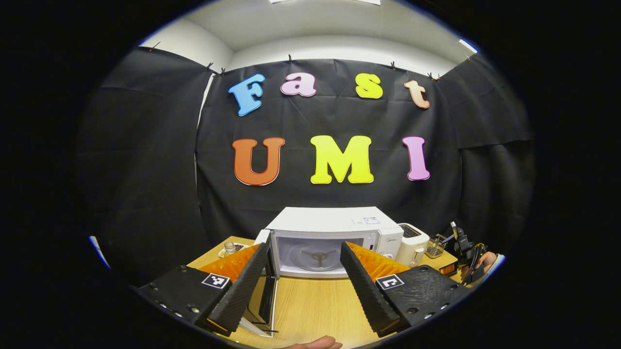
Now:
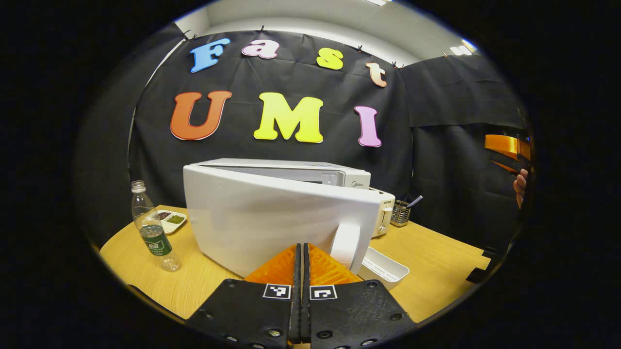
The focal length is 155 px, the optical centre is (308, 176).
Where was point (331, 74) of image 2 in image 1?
[374, 105]
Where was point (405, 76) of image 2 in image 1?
[444, 88]
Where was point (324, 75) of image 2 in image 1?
[367, 107]
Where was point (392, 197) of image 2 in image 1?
[426, 238]
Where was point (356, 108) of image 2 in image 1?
[404, 140]
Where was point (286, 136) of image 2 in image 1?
[340, 180]
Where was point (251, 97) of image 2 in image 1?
[303, 142]
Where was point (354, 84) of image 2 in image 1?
[398, 112]
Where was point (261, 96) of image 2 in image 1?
[312, 140]
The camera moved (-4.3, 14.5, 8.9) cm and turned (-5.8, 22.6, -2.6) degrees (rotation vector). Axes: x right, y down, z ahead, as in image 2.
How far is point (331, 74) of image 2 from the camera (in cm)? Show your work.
Match in image 1: (374, 105)
Lens distortion: too large to triangulate
Depth ~ 74.6 cm
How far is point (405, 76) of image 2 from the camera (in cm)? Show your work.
Match in image 1: (444, 88)
Lens distortion: too large to triangulate
Depth ~ 83.6 cm
